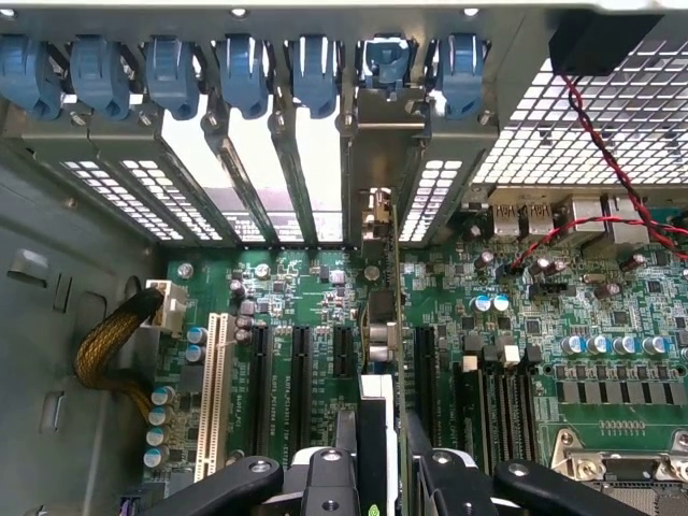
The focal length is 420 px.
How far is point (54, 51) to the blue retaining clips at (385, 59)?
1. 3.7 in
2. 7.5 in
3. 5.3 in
1.
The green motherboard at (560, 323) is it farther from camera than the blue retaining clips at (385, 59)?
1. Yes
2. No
1.
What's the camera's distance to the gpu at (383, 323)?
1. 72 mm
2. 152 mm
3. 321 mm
2.
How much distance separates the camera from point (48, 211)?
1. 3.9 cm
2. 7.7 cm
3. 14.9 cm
3.
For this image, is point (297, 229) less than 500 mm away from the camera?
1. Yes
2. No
1.
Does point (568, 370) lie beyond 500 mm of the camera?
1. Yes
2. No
2.
